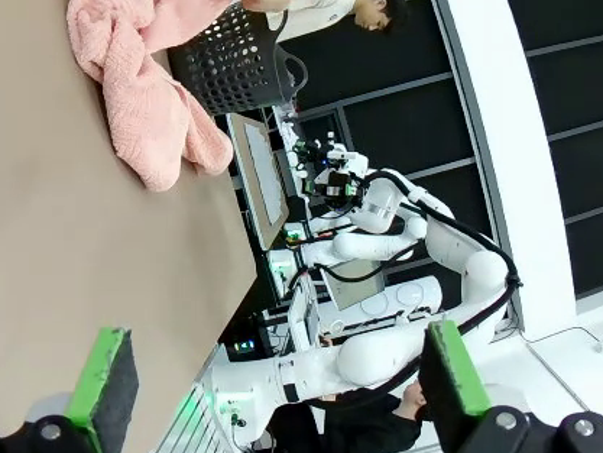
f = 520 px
> Is the point at (224, 100) at a shallower depth than the point at (139, 22)? Reply YES or NO.
NO
> nearer the camera? the point at (284, 268) or the point at (498, 6)
Answer in a sentence.
Looking at the point at (284, 268) and the point at (498, 6), the camera sits closer to the point at (284, 268).
> Estimate how far from the lens the point at (493, 104) is. No need to be exact. Answer in a sentence.
Seen from the camera, the point at (493, 104) lies at a depth of 14 ft.
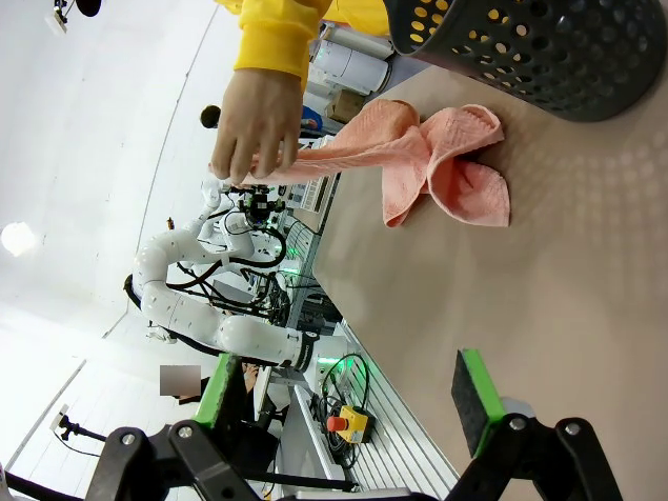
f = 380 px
> Is the point at (510, 108) at a shallower depth than the point at (595, 380)? Reply YES or NO.
NO
> nearer the camera? the point at (106, 307) or the point at (641, 201)
Answer in a sentence.
Looking at the point at (106, 307) and the point at (641, 201), the camera sits closer to the point at (641, 201).
> Estimate how far from the lens the point at (124, 171) is. No need to be exact. Answer in a sentence.
Seen from the camera, the point at (124, 171) lies at a depth of 13 ft.
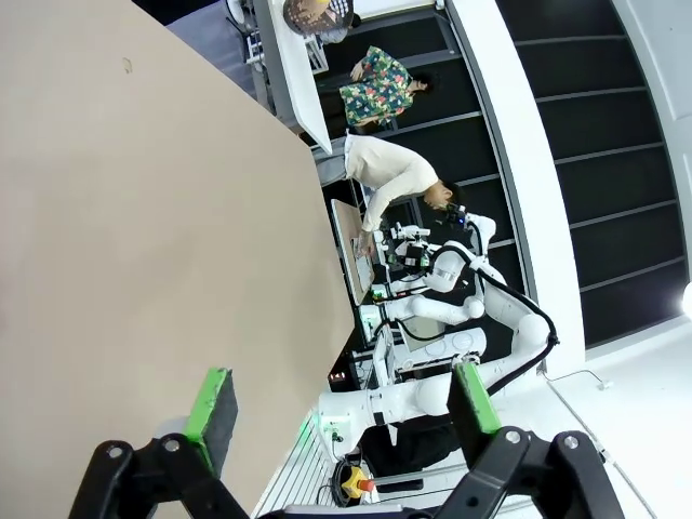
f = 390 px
> Is the point at (643, 303) at a shallower depth than the point at (293, 207)? Reply YES or NO.
NO
> nearer the camera? the point at (140, 463) or the point at (503, 129)
Answer in a sentence.
Looking at the point at (140, 463) and the point at (503, 129), the camera sits closer to the point at (140, 463).
> Estimate how far from the lens the point at (471, 43) is. No need to be exact. Answer in a sentence.
Seen from the camera, the point at (471, 43) lies at a depth of 13 ft.
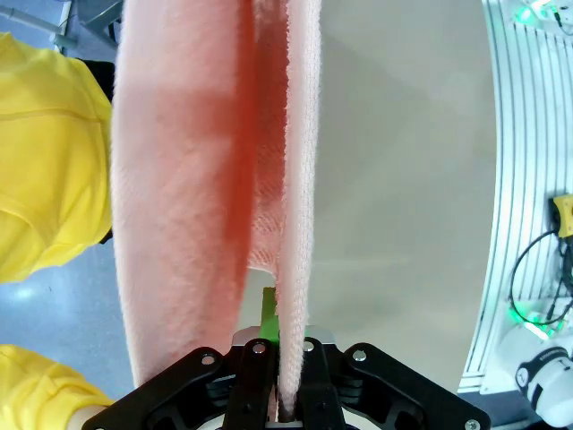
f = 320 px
> Is the point at (488, 48) at a shallower depth than the point at (19, 307)? Reply YES or NO.
YES
> nearer the camera? the point at (556, 114) or the point at (335, 85)
Answer in a sentence.
Looking at the point at (556, 114) and the point at (335, 85), the camera sits closer to the point at (335, 85).
> Estimate how far from the lens the point at (28, 329) is. No need to be exact. Answer in a sentence.
Seen from the camera, the point at (28, 329) lies at a depth of 6 ft.
